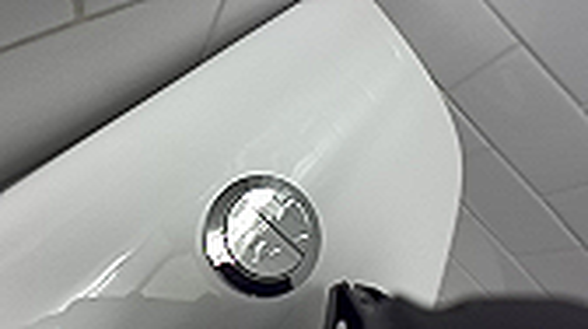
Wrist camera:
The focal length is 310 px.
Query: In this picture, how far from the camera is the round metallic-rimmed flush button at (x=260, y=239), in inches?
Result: 6.1 in
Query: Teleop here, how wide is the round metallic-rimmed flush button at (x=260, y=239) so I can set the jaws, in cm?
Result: 6.0 cm
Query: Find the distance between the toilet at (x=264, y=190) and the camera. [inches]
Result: 6.6 in
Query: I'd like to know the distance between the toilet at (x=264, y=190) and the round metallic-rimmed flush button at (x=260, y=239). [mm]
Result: 26 mm
